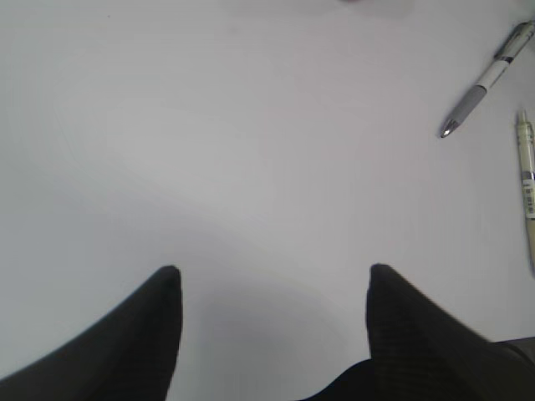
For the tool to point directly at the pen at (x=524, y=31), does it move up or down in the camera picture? up
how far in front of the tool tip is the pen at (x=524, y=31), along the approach 273 millimeters
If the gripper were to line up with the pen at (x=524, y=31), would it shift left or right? right
